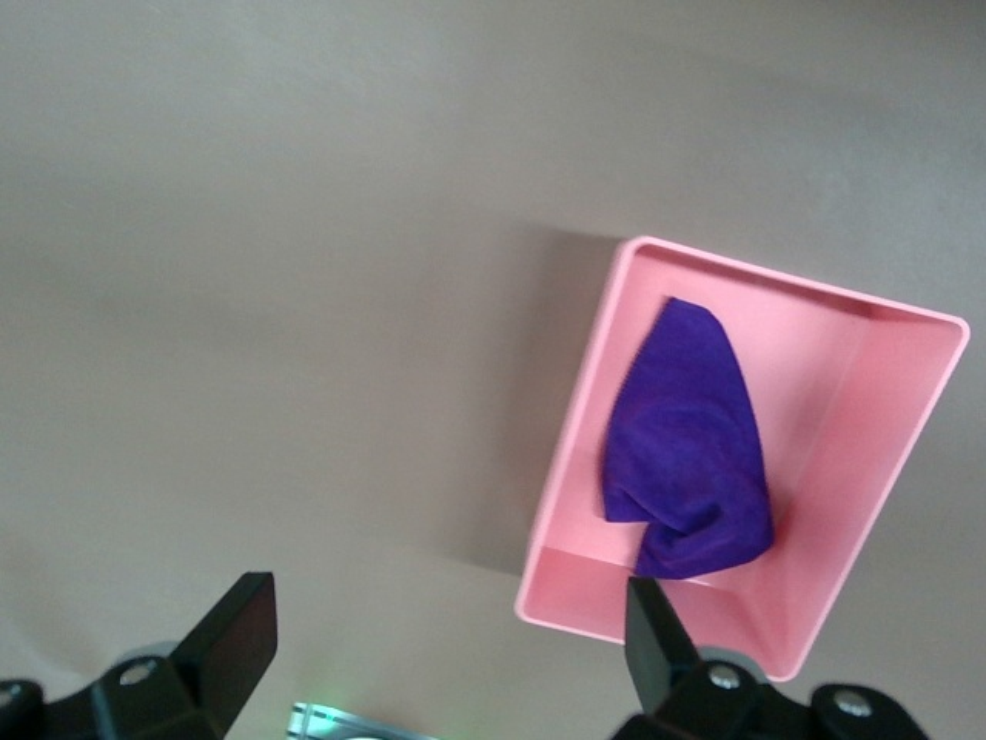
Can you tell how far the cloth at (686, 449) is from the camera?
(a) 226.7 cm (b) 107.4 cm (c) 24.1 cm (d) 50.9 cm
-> (d)
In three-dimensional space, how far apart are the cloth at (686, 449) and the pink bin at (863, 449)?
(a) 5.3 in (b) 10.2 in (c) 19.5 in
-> (a)
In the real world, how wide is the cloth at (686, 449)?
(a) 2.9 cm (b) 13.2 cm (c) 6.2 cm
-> (b)
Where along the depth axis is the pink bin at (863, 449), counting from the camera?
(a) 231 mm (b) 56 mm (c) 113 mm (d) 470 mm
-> (d)
